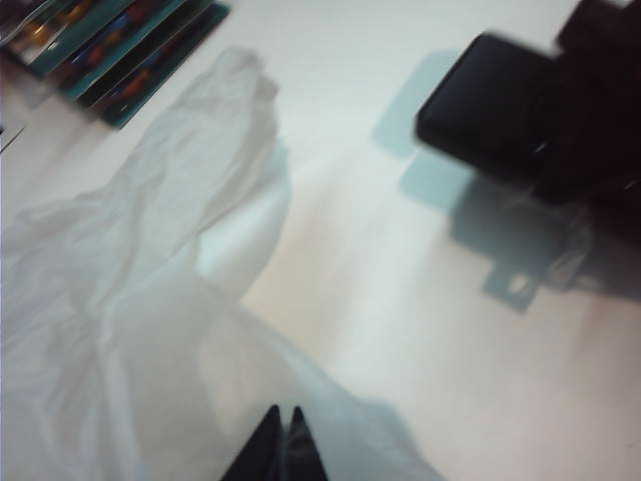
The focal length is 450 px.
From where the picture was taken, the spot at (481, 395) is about 212 mm away.
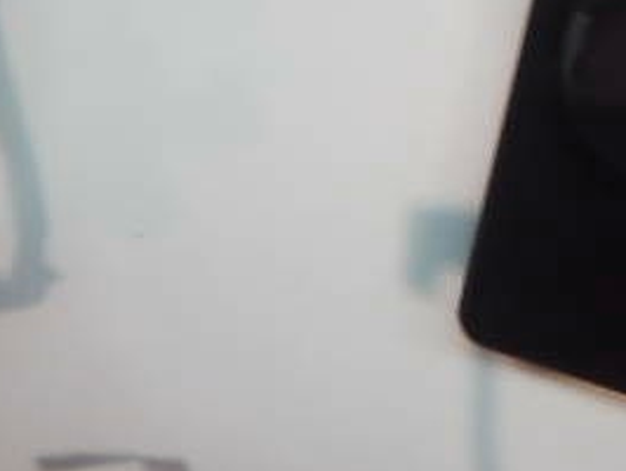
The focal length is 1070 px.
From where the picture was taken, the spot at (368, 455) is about 276 mm away.
